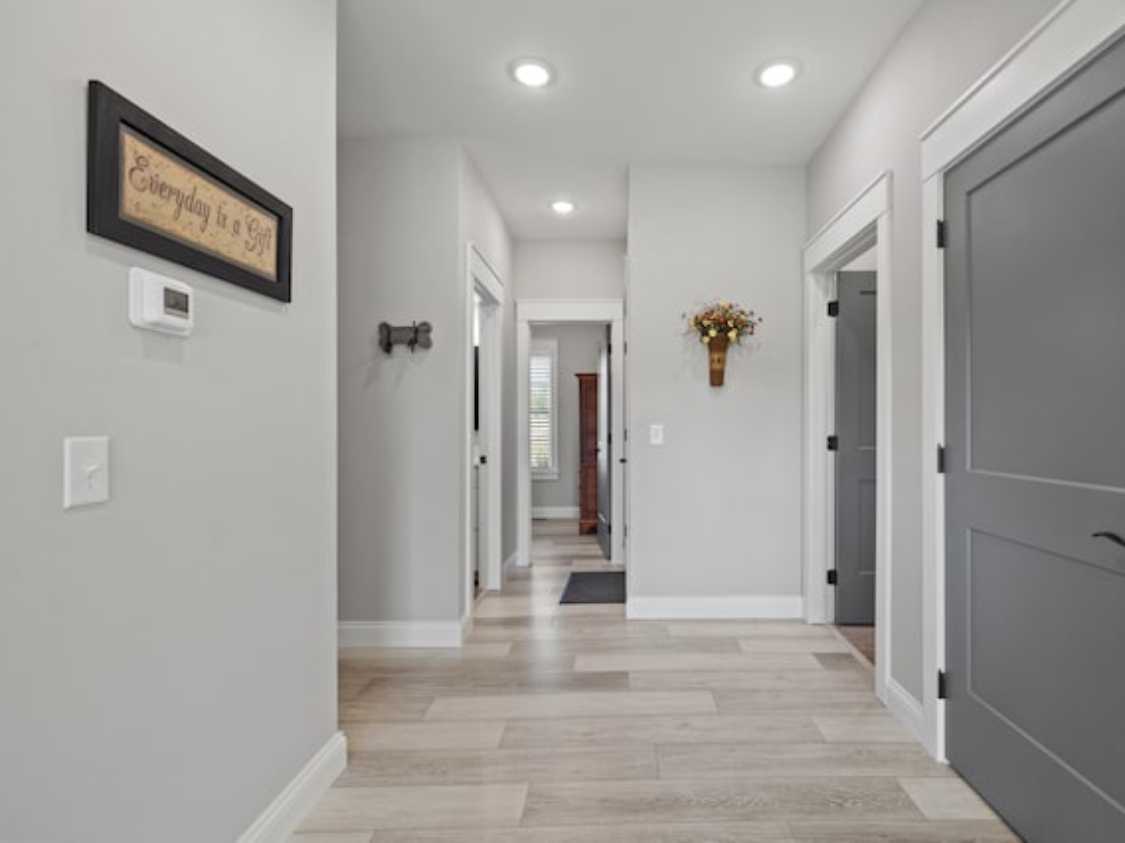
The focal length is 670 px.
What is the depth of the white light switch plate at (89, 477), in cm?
114.6
